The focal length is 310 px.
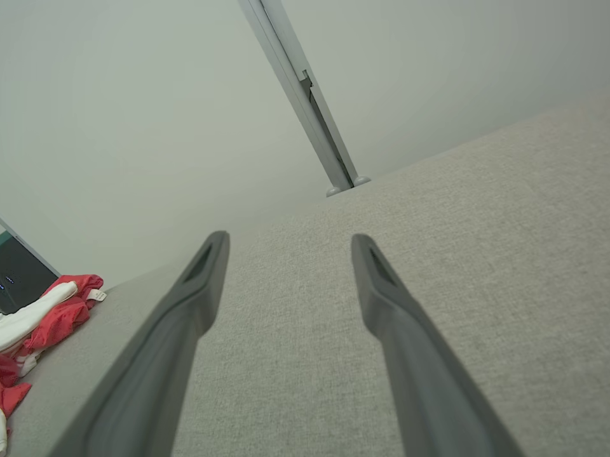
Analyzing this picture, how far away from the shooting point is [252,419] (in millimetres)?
209

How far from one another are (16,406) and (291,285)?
41.5 cm

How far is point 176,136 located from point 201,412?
634mm

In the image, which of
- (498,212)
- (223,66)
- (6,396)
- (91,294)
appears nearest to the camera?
(498,212)

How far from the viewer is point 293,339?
247mm

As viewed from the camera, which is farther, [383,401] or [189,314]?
[383,401]

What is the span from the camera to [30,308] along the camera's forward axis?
473 millimetres

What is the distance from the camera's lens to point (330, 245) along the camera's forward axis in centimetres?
32.8

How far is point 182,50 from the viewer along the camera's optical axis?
604 millimetres

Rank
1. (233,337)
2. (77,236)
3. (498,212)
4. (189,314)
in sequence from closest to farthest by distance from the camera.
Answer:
1. (189,314)
2. (498,212)
3. (233,337)
4. (77,236)

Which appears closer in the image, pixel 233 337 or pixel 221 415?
pixel 221 415

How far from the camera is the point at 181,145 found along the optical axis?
71.7 cm

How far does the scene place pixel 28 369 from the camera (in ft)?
1.460

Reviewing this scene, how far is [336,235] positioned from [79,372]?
35.4 cm

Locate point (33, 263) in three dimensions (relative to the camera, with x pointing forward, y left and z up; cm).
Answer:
(184.5, 171.1, -22.3)

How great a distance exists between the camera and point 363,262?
93 mm

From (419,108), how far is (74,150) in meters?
0.828

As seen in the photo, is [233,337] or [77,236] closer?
[233,337]

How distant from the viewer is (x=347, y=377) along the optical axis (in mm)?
203

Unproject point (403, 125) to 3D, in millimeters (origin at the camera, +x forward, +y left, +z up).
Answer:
(645, -205, 215)

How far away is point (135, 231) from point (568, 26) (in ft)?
3.539

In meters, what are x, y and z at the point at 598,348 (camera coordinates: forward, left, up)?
(0.153, -0.147, -0.060)

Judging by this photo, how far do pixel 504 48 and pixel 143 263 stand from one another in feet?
3.443
